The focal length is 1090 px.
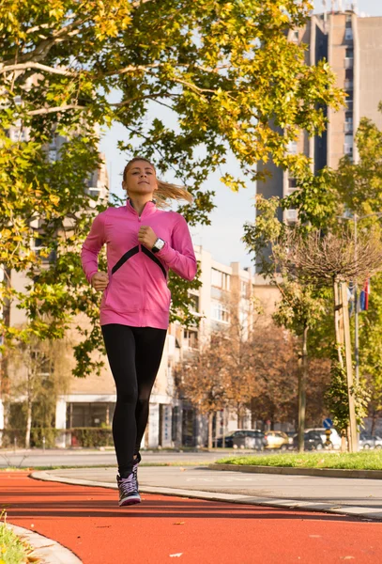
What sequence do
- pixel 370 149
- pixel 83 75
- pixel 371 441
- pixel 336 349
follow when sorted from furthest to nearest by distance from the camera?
pixel 371 441
pixel 370 149
pixel 336 349
pixel 83 75

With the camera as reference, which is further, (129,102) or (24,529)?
(129,102)

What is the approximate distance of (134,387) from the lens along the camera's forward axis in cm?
680

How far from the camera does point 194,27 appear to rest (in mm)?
20906

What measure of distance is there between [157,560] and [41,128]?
63.5ft

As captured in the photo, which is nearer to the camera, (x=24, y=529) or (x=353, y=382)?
(x=24, y=529)

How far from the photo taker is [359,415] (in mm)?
25391

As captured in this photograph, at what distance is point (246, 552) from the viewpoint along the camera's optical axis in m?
5.03

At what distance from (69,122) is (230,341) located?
54.0 meters

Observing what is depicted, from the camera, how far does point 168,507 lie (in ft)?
25.4

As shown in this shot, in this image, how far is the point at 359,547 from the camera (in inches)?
204

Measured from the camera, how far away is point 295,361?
75562mm

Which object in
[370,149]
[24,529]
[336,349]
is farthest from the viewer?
[370,149]

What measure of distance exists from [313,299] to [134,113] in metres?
9.27

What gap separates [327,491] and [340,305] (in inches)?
565

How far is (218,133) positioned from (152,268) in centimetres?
1365

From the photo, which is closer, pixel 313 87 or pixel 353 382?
pixel 313 87

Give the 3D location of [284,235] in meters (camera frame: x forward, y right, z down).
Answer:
(30.80, 2.64, -1.31)

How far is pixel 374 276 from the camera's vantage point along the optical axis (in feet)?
137

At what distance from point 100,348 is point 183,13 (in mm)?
7264

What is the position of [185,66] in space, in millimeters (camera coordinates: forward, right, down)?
(21219, -109, -4179)

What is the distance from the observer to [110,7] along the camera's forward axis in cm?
1886

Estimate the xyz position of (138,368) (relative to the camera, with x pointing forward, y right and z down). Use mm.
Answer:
(7000, -336, 556)
